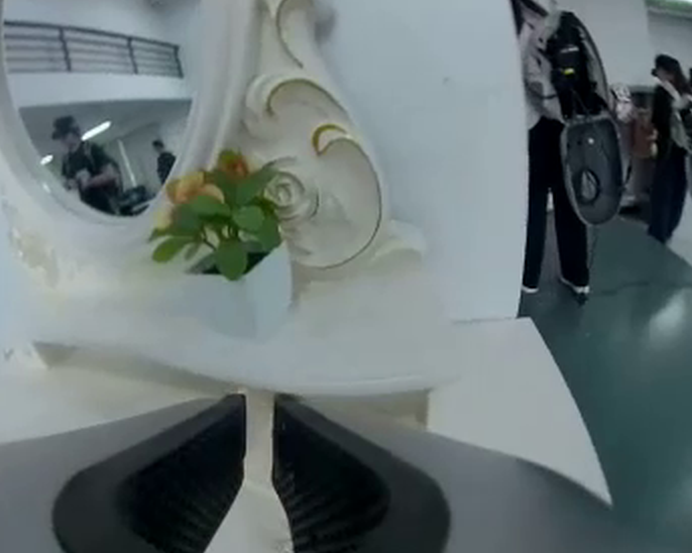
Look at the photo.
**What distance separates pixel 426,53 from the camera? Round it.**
9 inches

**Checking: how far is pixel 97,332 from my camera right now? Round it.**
11 inches

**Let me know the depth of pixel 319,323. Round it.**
10 inches

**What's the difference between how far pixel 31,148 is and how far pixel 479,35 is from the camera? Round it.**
3 inches

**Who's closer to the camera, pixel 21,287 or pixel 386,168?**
pixel 386,168

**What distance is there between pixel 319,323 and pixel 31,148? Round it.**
21 inches

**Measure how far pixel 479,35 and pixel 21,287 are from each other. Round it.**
33 inches

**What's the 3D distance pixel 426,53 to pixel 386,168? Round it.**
4 inches

